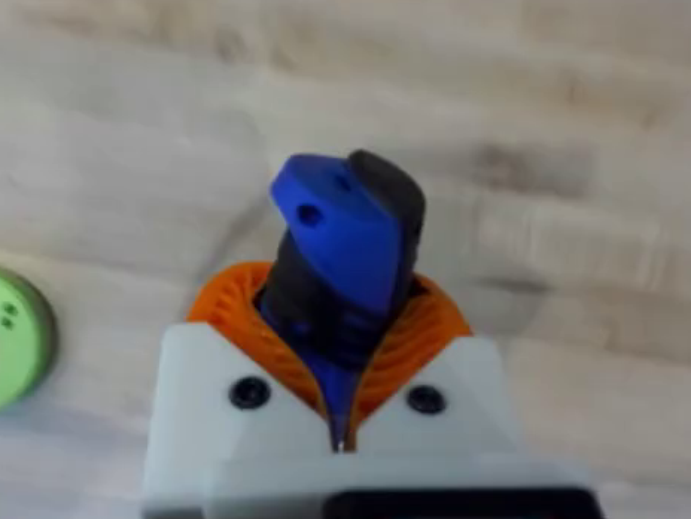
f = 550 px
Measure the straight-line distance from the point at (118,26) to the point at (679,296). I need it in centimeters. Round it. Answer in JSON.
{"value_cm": 40}
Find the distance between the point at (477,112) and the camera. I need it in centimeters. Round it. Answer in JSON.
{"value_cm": 34}
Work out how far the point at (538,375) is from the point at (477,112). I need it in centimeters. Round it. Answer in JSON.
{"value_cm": 18}
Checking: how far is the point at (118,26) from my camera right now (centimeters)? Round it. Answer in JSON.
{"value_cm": 32}
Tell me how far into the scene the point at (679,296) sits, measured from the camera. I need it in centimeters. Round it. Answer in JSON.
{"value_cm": 37}
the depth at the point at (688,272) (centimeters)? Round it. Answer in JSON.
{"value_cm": 37}
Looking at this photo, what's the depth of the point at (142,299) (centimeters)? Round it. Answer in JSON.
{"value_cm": 35}
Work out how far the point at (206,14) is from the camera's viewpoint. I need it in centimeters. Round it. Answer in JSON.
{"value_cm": 32}
